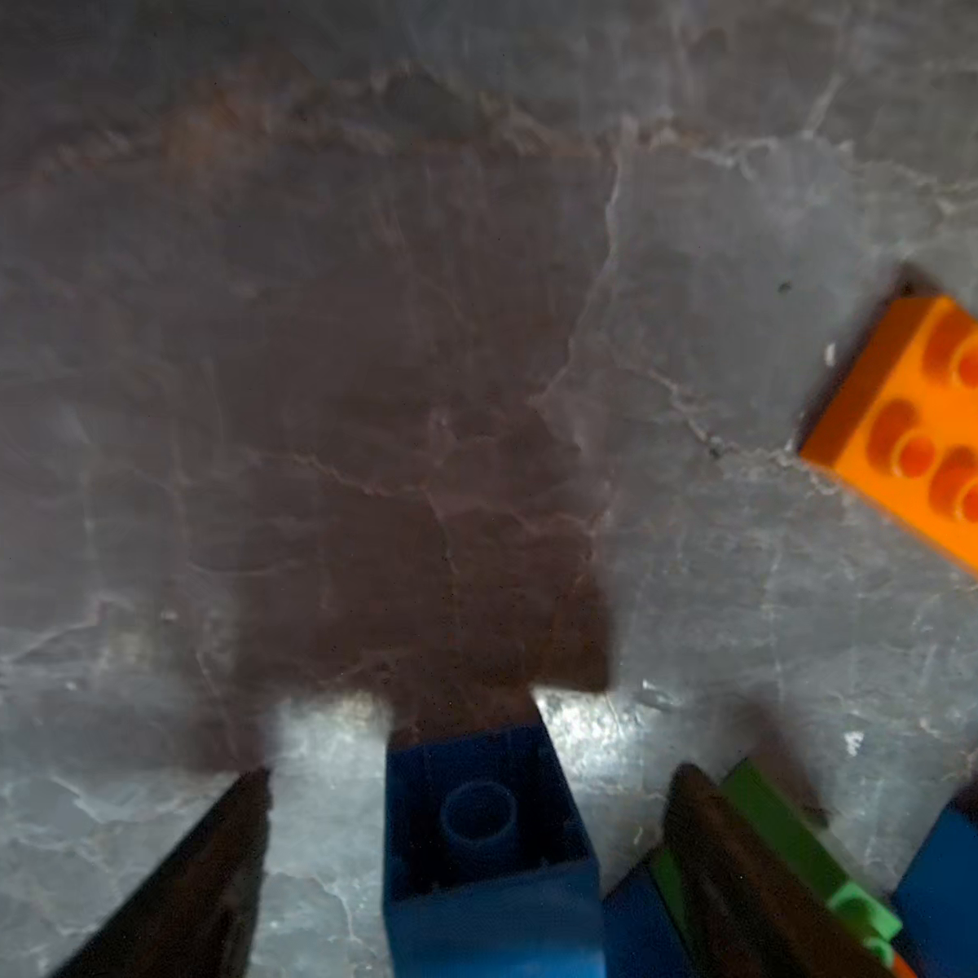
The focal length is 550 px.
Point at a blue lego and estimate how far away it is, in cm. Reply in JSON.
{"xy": [492, 864], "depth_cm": 8.8}
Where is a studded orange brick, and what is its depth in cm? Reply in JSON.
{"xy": [949, 433], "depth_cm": 9.8}
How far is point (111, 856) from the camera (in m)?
0.10
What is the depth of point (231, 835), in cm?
7.7
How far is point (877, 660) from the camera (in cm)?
11.8
